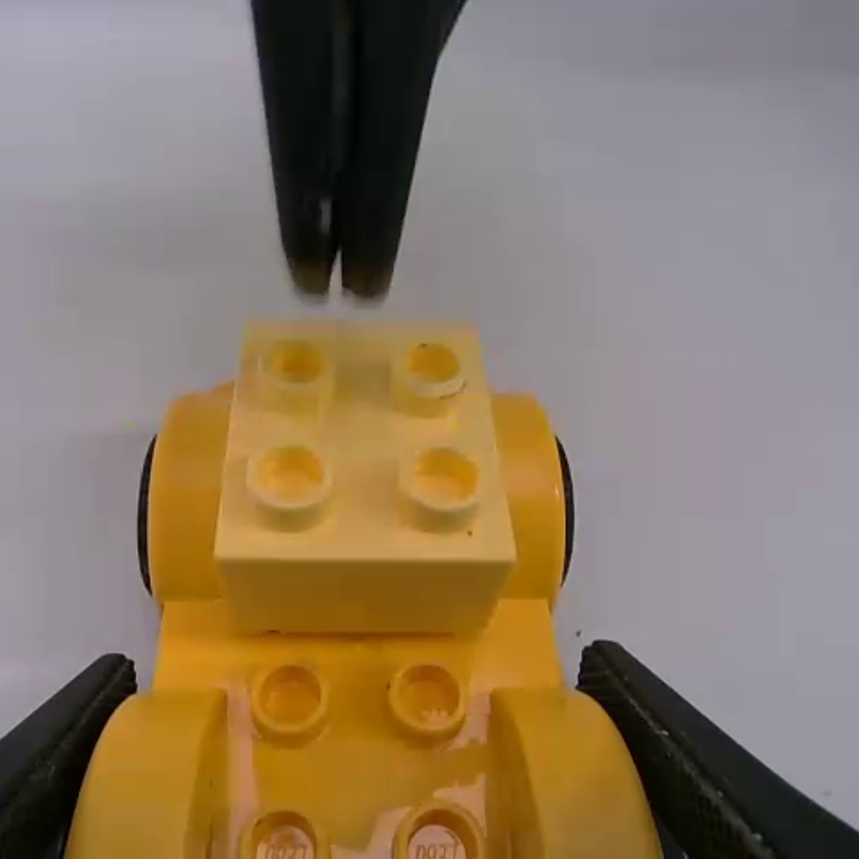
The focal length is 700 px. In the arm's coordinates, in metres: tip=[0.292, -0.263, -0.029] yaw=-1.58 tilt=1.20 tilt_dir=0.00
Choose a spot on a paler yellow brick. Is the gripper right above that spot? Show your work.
Paler yellow brick: at (364, 587)
Spot straight below the gripper: (355, 689)
Error right in the picture ≈ 0.002 m
Error up in the picture ≈ 0.003 m
Picture right, in the arm's axes = (cos(yaw), sin(yaw)) = (cos(-1.58), sin(-1.58)) = (-0.009, -1.000)
Picture up, in the arm's axes = (-sin(yaw), cos(yaw)) = (1.000, -0.009)
Move = error right * picture right + error up * picture up = 0.002 * (-0.009, -1.000) + 0.003 * (1.000, -0.009) = (0.003, -0.002) m
New position = tip + move = (0.292, -0.263) + (0.003, -0.002) = (0.295, -0.265) m
Length of the move = sqrt(0.003^2 + (-0.002)^2) = 0.004 m
Lined up (within 0.02 m)? 0.004 < 0.02, so yes
